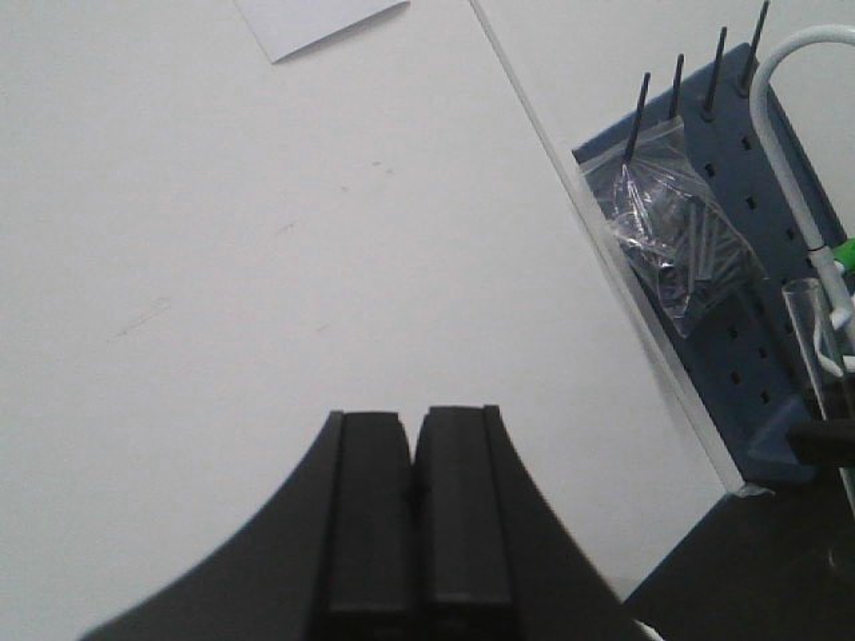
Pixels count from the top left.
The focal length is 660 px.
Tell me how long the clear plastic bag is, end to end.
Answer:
Somewhere around 0.237 m.
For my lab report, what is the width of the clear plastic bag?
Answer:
Somewhere near 0.152 m.
